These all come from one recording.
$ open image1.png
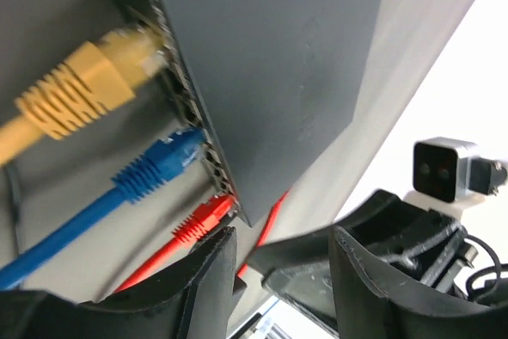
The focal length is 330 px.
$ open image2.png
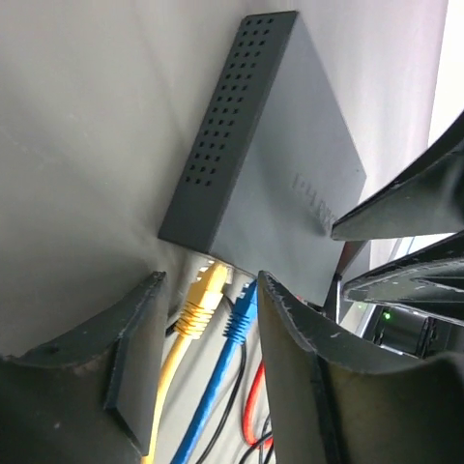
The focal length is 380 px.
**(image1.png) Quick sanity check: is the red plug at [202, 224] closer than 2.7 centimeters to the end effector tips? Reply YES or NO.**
NO

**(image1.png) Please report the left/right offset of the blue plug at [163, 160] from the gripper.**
left: 4 centimeters

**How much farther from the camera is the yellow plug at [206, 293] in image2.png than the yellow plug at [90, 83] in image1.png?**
8 centimeters

